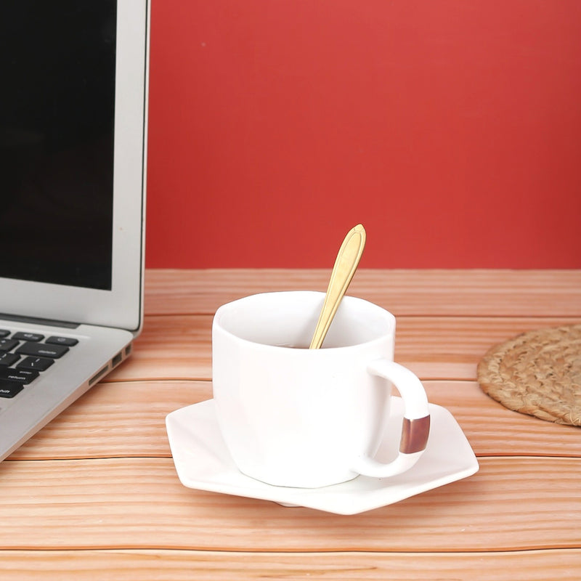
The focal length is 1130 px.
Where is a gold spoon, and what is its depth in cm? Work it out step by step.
Position in the image: (339, 280)
Edges: (313, 348), (359, 224)
Span in pixels = sqrt((359 - 313)^2 + (348 - 224)^2) = 132 px
Actual span: about 6.7 cm
Distance = focal length * actual span / span in pixels = 1130 * 6.7 / 132 = 57.4 cm
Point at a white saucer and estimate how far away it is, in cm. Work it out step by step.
Position in the image: (338, 499)
Edges: (174, 460), (477, 468)
Span in pixels = sqrt((477 - 174)^2 + (468 - 460)^2) = 303 px
Actual span: about 14.5 cm
Distance = focal length * actual span / span in pixels = 1130 * 14.5 / 303 = 54.1 cm
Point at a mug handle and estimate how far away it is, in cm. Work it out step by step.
Position in the image: (409, 424)
Edges: (393, 475), (406, 367)
Span in pixels = sqrt((406 - 393)^2 + (475 - 367)^2) = 109 px
Actual span: about 4.8 cm
Distance = focal length * actual span / span in pixels = 1130 * 4.8 / 109 = 49.8 cm
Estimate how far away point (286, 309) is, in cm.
58.8
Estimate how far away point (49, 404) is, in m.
0.604
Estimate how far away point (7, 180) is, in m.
0.727
